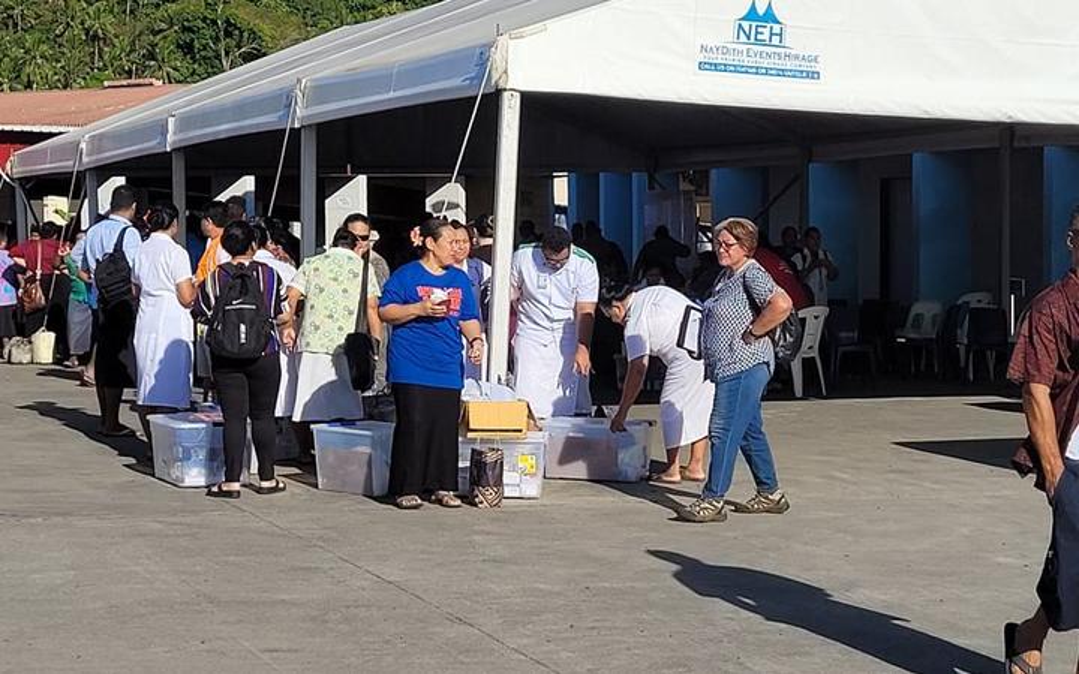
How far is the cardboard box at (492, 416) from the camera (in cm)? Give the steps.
Opposite edges: (461, 418), (531, 419)
Actual size ≈ 39.8 cm
Size in pixels = √((531 - 461)² + (419 - 418)²) = 70 px
Focal length ≈ 1820 px
Distance = focal length · actual size / size in pixels = 1820 · 39.8 / 70 = 1034.8 cm
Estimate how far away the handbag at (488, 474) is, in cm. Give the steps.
Opposite edges: (486, 447), (486, 508)
Actual size ≈ 34.1 cm
Size in pixels = 508 - 447 = 61 px
Distance = focal length · actual size / size in pixels = 1820 · 34.1 / 61 = 1017.4 cm
